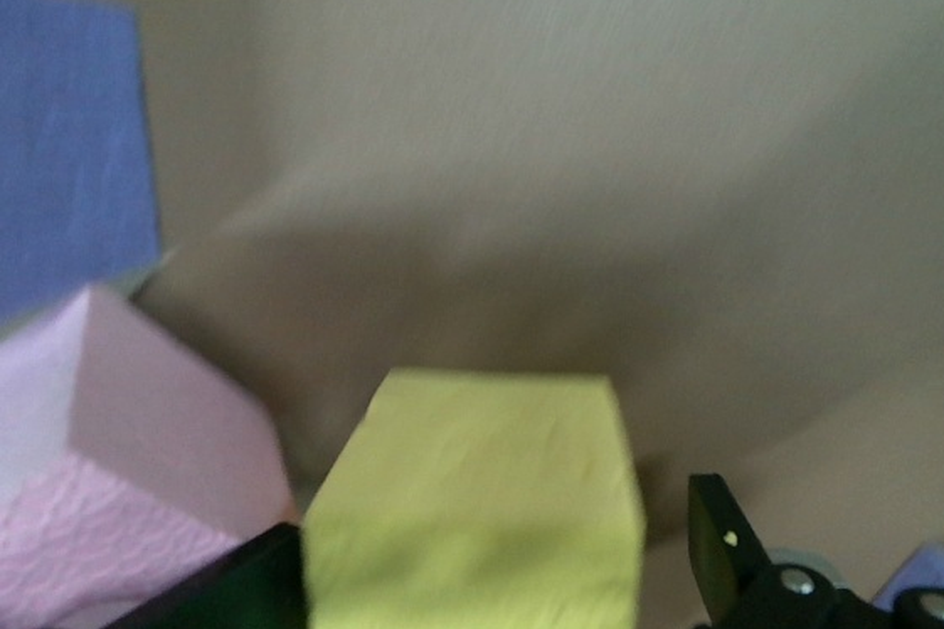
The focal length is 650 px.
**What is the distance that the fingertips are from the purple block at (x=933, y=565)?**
Approximately 12.4 cm.

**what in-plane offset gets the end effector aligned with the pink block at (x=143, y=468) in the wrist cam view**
The move is 6.2 cm to the left and 2.5 cm up.

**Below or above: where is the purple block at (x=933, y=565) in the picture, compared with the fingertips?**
In the picture, the purple block at (x=933, y=565) is below the fingertips.

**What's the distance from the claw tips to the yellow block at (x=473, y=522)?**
5.2 cm.

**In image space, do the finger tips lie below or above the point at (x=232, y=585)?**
The finger tips appear above the point at (x=232, y=585) in the camera image.

